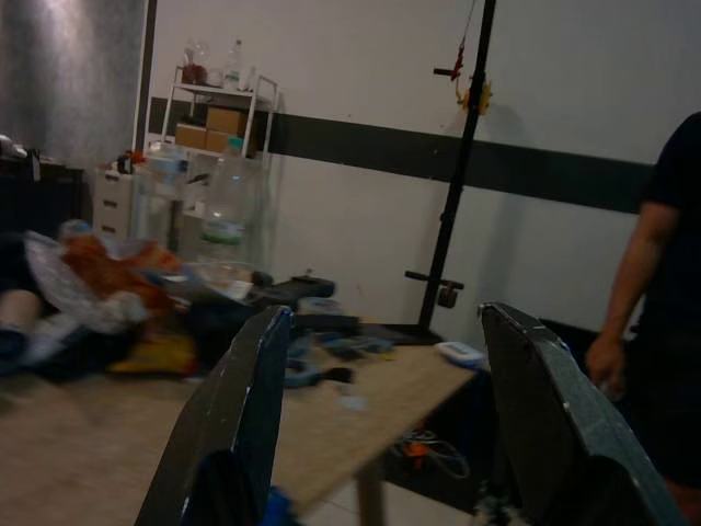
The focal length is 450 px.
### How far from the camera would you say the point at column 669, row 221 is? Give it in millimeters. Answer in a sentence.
The depth is 892 millimeters.

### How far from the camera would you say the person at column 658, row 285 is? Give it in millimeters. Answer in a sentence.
The depth is 901 millimeters.

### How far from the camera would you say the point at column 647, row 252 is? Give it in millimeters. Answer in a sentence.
The depth is 913 millimeters.

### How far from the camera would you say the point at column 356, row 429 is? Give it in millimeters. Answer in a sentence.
The depth is 456 millimeters.

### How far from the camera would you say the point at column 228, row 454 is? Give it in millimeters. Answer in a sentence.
The depth is 64 millimeters.

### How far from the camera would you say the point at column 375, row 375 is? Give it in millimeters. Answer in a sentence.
The depth is 612 millimeters.

